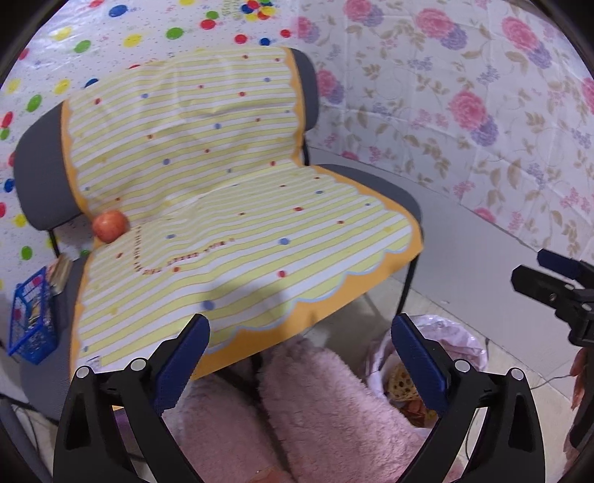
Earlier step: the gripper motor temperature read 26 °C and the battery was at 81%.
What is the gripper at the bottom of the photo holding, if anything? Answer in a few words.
Nothing, its jaws are empty
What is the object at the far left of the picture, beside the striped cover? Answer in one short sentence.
It is a small blue plastic basket with some things in it.
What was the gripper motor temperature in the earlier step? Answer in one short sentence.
The gripper motor temperature was 26 °C.
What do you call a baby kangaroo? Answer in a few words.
A joey
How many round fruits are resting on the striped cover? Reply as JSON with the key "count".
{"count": 1}
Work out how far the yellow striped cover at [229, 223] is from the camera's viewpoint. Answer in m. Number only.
0.355
